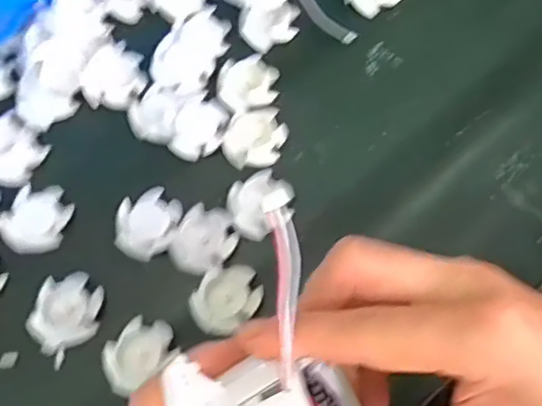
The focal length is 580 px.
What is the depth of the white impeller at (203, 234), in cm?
37.1
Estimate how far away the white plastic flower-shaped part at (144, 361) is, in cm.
34.7
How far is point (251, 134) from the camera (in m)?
0.391
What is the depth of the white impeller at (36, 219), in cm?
38.1
